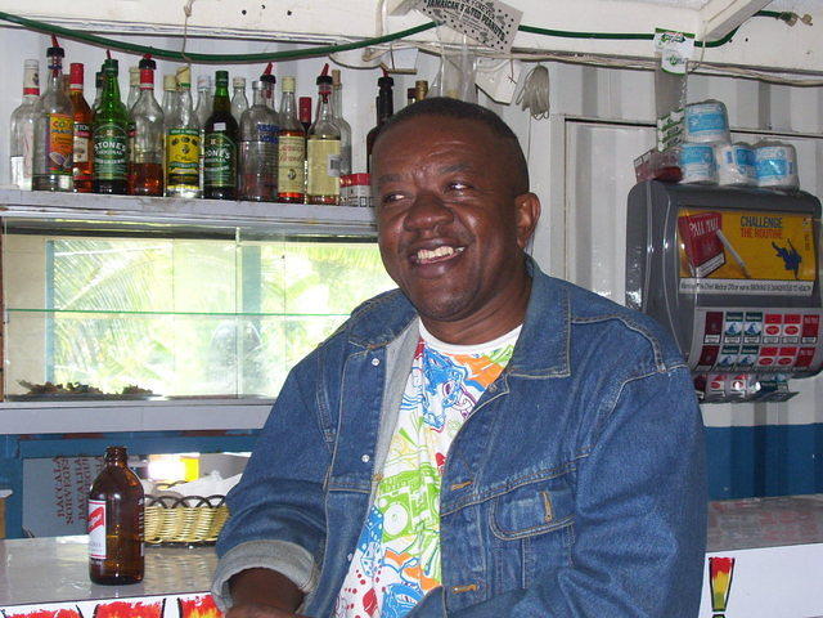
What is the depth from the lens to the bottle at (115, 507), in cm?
199.0
